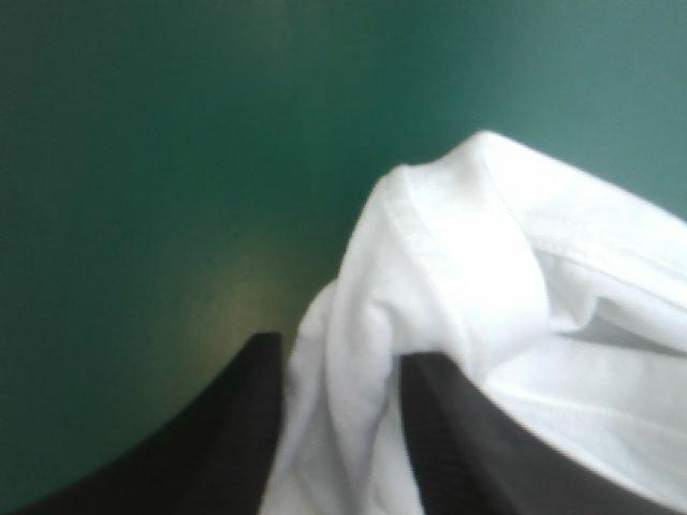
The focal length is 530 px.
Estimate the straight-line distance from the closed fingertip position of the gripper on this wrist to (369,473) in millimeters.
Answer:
24

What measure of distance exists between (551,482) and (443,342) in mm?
42

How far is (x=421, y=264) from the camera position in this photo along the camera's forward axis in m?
0.109

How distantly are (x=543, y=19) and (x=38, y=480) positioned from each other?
22.2cm

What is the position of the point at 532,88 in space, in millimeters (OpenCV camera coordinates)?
(55, -40, 151)

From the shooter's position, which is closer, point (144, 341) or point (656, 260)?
point (656, 260)

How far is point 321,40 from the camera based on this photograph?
16.3 cm

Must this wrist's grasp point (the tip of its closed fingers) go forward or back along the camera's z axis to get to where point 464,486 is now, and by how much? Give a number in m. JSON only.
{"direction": "back", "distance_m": 0.051}

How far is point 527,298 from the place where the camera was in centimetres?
11.4

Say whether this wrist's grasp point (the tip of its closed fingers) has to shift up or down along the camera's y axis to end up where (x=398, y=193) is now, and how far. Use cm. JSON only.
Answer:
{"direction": "up", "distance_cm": 4.0}

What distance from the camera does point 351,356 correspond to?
0.112 metres

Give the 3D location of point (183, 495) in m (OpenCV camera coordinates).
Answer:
(-0.018, 0.030, 0.061)

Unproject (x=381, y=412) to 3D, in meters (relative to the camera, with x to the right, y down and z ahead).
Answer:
(0.009, 0.039, 0.114)

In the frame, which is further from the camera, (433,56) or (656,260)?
(433,56)

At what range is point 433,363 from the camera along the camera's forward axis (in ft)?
0.327

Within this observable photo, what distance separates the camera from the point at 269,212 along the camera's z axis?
0.167m

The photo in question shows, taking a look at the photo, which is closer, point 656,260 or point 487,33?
point 656,260

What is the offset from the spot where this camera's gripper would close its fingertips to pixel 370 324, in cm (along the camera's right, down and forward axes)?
(0.5, -1.2, -1.1)

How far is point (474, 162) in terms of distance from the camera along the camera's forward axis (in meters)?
0.122

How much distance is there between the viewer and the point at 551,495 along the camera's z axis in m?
0.062

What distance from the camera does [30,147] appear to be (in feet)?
0.616

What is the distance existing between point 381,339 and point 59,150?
13.9cm

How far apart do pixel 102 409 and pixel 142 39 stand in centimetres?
12.5

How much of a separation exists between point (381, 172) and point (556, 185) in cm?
5.1

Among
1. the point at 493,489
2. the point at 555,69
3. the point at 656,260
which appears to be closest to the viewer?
the point at 493,489

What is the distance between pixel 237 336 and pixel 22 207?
9.2 cm

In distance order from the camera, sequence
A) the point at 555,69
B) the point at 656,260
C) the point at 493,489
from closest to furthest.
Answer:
the point at 493,489 → the point at 656,260 → the point at 555,69
